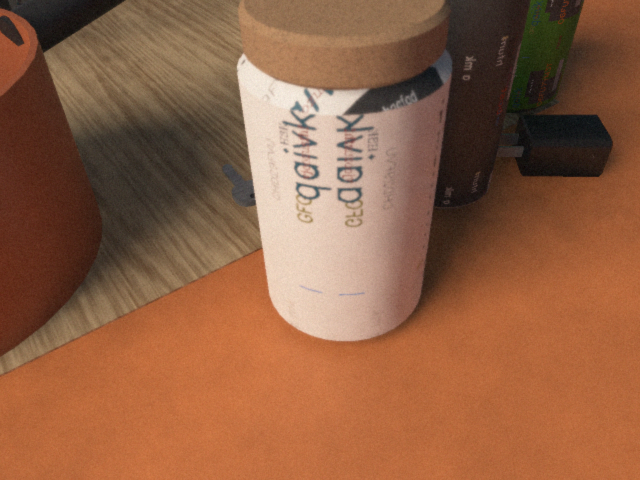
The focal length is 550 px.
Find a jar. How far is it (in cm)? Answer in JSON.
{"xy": [344, 154], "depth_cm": 15.9}
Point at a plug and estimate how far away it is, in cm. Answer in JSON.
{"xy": [558, 145], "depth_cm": 28.7}
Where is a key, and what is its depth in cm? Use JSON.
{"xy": [240, 187], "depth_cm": 29.9}
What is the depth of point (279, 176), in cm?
17.3
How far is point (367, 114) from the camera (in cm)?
15.1
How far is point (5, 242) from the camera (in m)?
0.207
